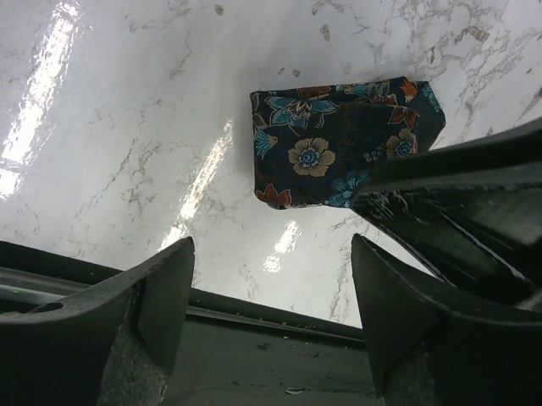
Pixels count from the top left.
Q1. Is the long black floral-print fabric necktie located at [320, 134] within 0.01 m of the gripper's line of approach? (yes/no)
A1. no

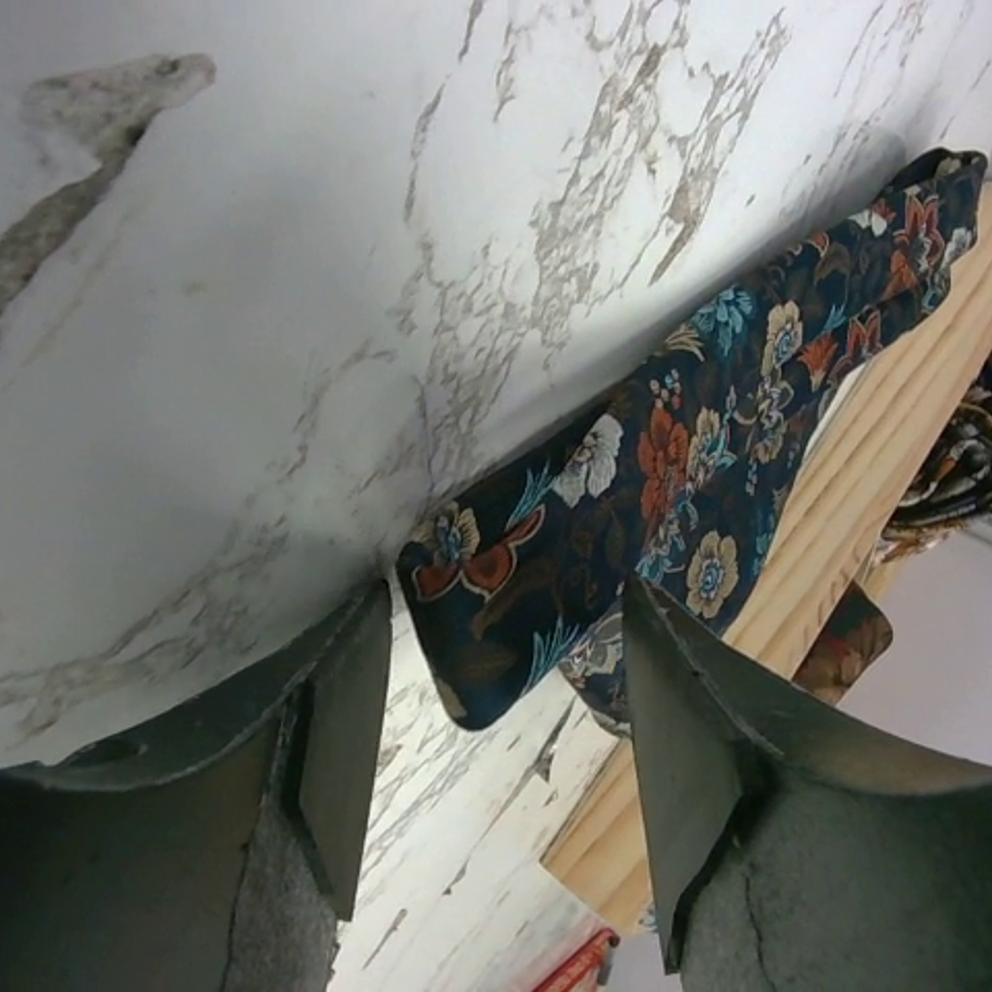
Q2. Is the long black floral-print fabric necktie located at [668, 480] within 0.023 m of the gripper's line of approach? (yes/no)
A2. no

